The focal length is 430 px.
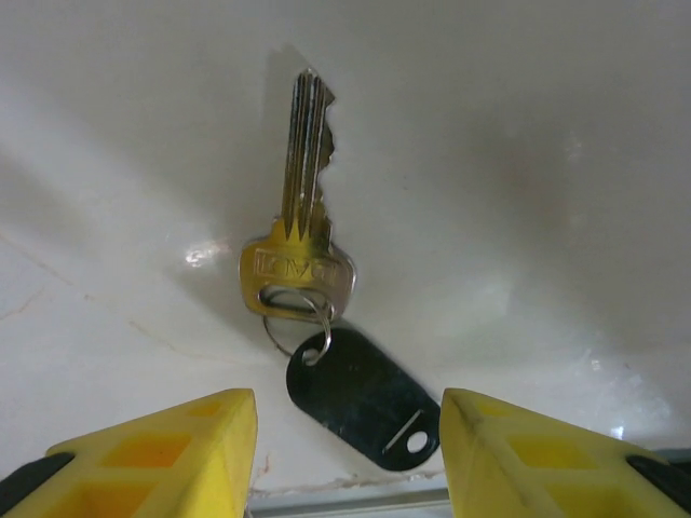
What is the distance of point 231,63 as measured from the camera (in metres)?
0.07

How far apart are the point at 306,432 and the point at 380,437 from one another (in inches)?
0.99

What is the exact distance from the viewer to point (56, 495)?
5.5 cm

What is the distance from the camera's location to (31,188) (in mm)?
87

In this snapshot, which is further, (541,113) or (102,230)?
(102,230)

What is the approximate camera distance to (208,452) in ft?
0.21

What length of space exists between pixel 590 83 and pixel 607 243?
0.103ft

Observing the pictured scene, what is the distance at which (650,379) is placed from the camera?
0.329 ft

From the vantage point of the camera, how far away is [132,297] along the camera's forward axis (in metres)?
0.10

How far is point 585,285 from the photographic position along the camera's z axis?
0.09 m

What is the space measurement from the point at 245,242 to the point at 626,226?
75 mm

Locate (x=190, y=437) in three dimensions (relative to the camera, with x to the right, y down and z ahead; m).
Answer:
(-0.025, 0.030, 0.070)

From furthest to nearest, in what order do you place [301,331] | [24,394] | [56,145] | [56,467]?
[24,394] > [301,331] > [56,145] > [56,467]

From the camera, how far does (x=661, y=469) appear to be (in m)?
0.06

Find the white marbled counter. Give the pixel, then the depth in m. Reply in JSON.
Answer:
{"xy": [540, 162], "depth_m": 0.075}

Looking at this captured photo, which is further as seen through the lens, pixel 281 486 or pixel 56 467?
pixel 281 486

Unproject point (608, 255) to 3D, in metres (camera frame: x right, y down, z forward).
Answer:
(0.053, -0.001, 0.083)

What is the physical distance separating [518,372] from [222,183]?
0.266 feet
